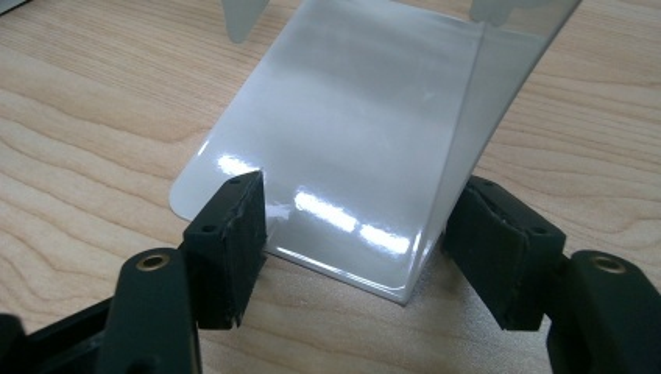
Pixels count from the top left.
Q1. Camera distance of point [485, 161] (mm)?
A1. Roughly 120 mm from the viewpoint.

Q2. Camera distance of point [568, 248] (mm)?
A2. Roughly 106 mm from the viewpoint.

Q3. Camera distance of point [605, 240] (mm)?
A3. Roughly 108 mm from the viewpoint.

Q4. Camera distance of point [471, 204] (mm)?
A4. Roughly 83 mm from the viewpoint.

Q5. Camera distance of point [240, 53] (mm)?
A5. Roughly 151 mm from the viewpoint.

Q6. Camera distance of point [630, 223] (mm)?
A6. Roughly 110 mm from the viewpoint.

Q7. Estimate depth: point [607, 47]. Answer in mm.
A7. Depth: 152 mm.

